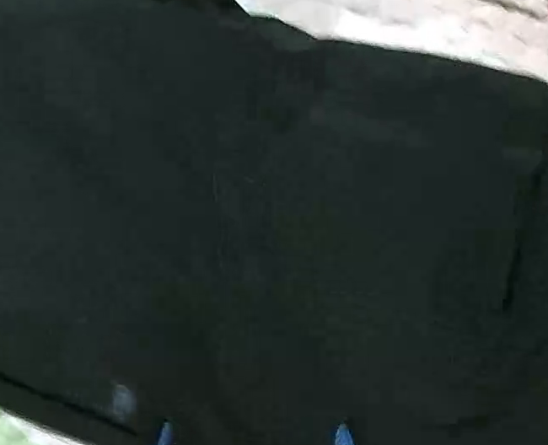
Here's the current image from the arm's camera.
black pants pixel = 191,222
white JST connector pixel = White JST connector not found.
